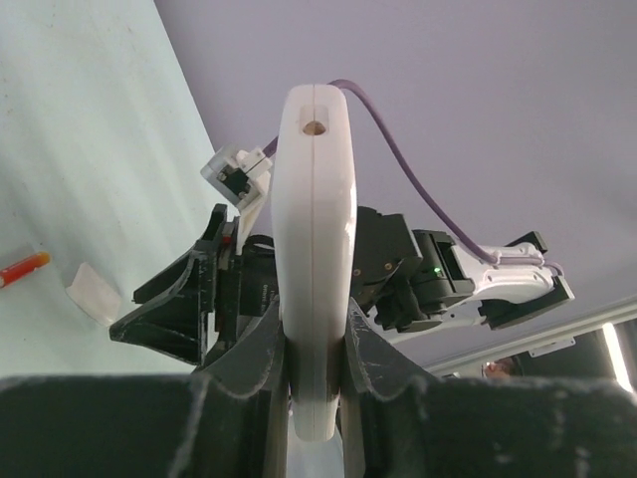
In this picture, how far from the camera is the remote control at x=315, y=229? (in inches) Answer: about 3.1 inches
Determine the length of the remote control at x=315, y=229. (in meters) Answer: about 0.106 meters
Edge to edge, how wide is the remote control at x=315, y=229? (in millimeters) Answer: about 17 millimeters
